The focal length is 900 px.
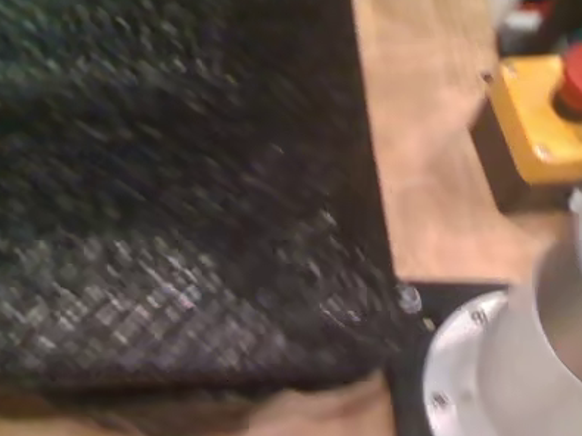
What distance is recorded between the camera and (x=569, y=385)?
0.327 m

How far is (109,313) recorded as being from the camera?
1.104ft

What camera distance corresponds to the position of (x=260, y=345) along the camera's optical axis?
339 millimetres

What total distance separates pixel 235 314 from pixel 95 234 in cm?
6.1

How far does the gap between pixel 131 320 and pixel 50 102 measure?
0.341ft

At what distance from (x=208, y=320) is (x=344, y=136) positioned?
111 millimetres

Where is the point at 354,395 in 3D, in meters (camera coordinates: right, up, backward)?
(0.031, -0.087, -0.434)

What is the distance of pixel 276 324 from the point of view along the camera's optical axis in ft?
1.118

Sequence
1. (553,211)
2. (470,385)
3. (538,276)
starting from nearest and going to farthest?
(538,276) → (470,385) → (553,211)

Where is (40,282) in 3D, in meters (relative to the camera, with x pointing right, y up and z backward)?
(-0.091, -0.024, -0.333)

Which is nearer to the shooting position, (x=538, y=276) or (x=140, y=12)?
(x=538, y=276)

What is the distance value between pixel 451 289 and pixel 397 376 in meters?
0.058

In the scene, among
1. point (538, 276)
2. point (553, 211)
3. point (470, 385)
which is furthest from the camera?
point (553, 211)

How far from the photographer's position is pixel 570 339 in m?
0.315

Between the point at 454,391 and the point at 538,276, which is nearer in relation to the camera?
the point at 538,276

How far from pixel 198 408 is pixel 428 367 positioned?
0.373ft

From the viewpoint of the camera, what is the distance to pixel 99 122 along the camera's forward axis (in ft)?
1.244

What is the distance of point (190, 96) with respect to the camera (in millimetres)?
396

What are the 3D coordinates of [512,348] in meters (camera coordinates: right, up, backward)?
(0.090, -0.053, -0.360)

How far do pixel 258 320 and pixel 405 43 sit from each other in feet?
0.893

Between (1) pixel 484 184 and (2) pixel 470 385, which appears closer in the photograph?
(2) pixel 470 385

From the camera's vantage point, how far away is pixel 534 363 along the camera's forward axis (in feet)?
1.124

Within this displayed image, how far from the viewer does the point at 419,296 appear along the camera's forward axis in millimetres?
456
